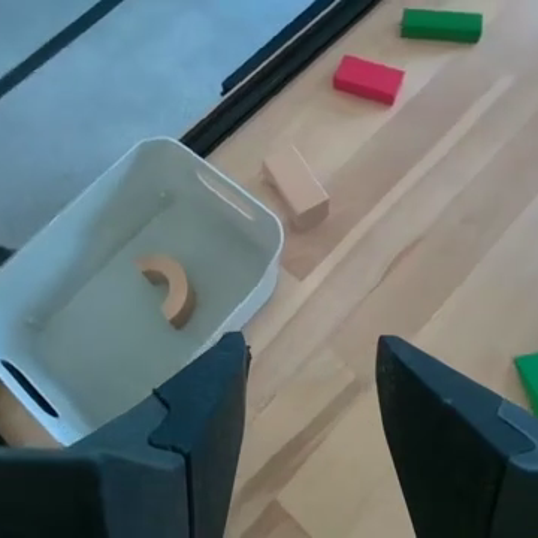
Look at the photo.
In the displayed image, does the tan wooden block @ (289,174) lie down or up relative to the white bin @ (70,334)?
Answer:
up
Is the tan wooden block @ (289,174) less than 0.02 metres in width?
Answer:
no
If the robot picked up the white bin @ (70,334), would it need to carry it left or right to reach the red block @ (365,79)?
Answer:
right
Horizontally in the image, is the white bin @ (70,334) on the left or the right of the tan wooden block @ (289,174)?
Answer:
left
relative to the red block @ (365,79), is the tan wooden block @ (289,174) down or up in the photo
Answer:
down
